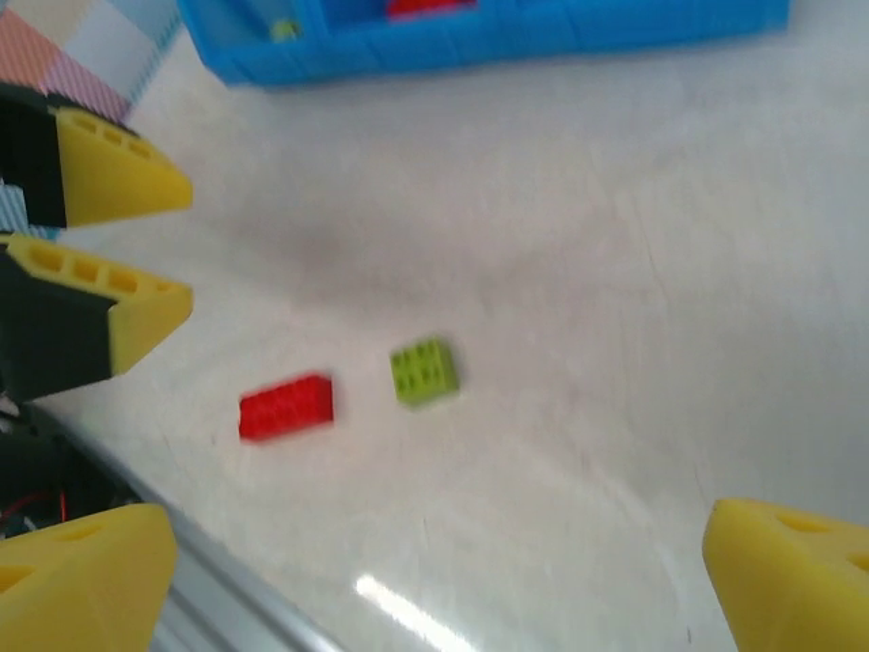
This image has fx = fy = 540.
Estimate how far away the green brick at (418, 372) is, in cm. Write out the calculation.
Physical size ≈ 3.5 cm
Endpoints: (394, 381), (452, 361)
Size in pixels = √((452 − 394)² + (381 − 361)²) = 61 px
Distance = focal length × physical size ÷ size in pixels = 540 × 3.5 ÷ 61 = 31.0 cm
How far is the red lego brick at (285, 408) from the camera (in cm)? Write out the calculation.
Physical size ≈ 3.1 cm
Endpoints: (279, 386), (292, 431)
Size in pixels = √((292 − 279)² + (431 − 386)²) = 47 px
Distance = focal length × physical size ÷ size in pixels = 540 × 3.1 ÷ 47 = 35.6 cm
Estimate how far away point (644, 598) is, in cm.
23.2
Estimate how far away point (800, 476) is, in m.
0.22
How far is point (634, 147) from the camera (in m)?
0.31
